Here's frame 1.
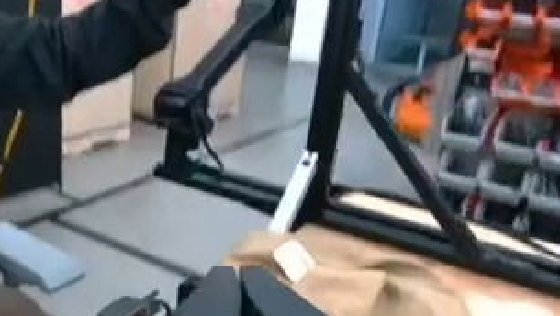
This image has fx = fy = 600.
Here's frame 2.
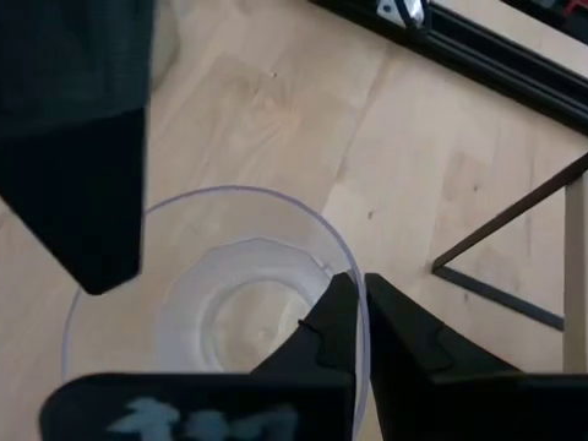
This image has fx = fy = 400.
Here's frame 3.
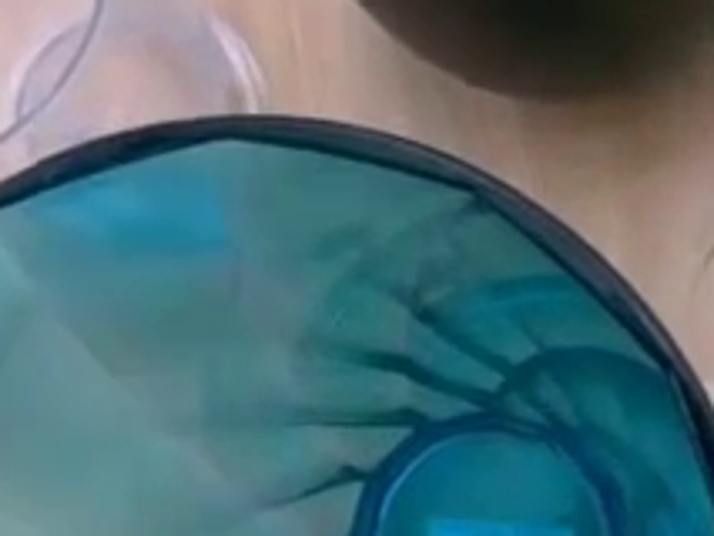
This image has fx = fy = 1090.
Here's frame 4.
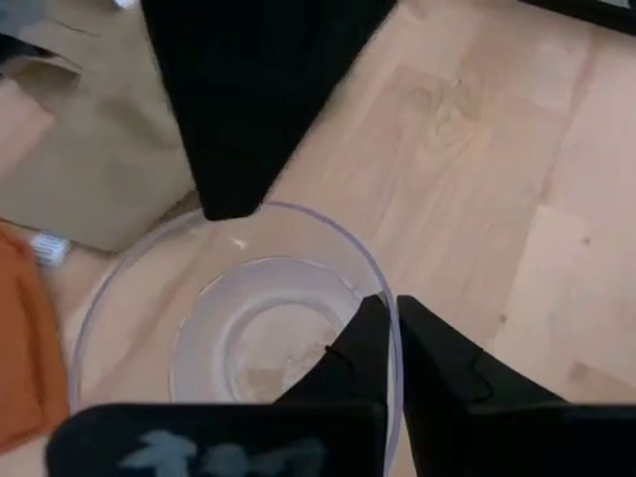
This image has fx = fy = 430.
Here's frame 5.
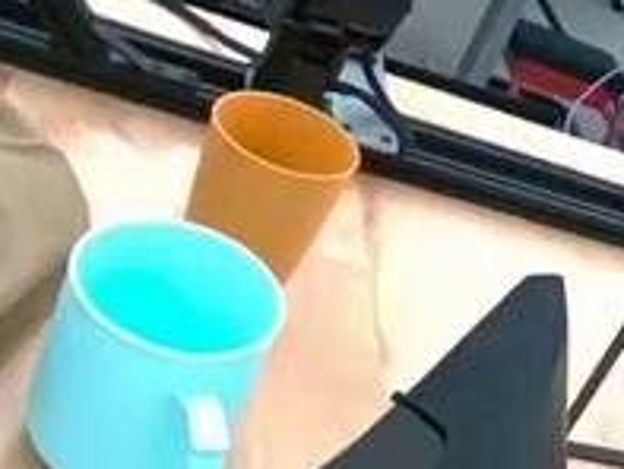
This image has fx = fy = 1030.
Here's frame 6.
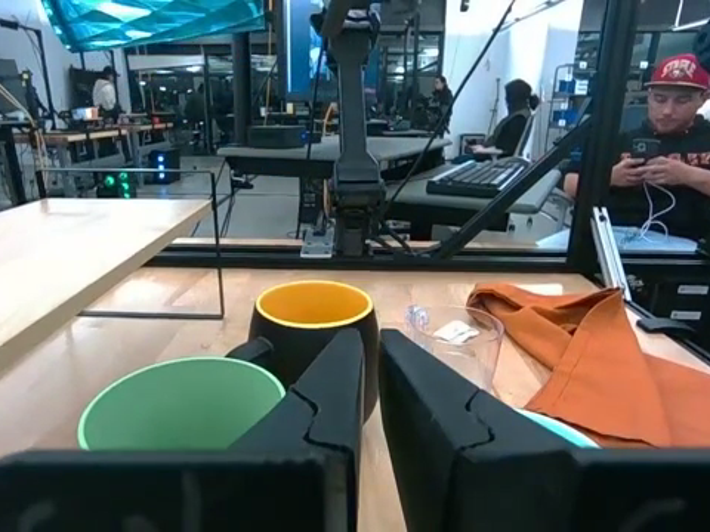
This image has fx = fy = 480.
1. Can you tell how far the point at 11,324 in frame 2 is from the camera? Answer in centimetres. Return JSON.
{"estimate_cm": 24}
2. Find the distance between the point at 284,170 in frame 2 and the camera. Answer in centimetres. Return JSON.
{"estimate_cm": 32}
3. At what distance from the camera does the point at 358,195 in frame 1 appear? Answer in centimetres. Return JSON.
{"estimate_cm": 100}
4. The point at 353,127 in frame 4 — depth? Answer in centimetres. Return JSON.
{"estimate_cm": 33}
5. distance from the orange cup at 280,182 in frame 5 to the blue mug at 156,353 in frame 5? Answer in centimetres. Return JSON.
{"estimate_cm": 14}
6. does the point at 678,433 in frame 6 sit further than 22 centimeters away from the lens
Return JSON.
{"estimate": true}
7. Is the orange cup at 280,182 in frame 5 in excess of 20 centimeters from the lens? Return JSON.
{"estimate": true}
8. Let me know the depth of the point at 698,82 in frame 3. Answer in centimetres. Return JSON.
{"estimate_cm": 24}
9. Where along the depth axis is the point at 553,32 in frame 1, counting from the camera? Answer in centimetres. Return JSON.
{"estimate_cm": 224}
